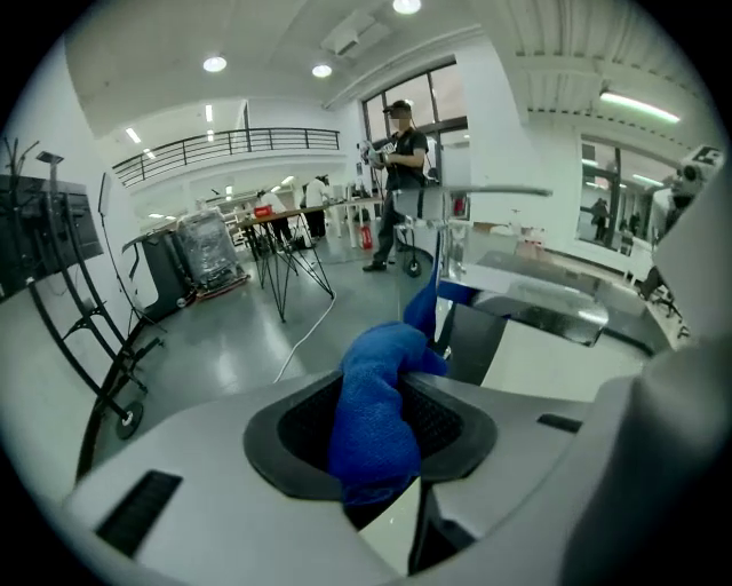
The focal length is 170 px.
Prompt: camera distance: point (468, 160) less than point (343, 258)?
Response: Nope.

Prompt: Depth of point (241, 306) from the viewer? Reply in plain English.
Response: About 1.48m.

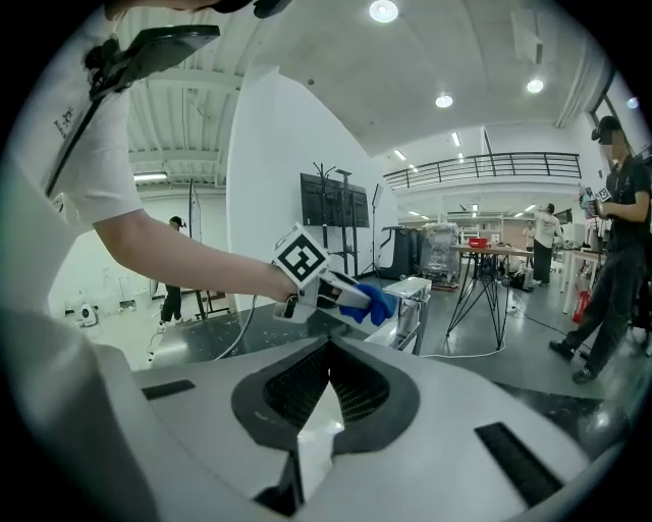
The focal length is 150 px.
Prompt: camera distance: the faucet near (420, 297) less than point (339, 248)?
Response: Yep.

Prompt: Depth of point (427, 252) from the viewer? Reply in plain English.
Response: About 2.22m.

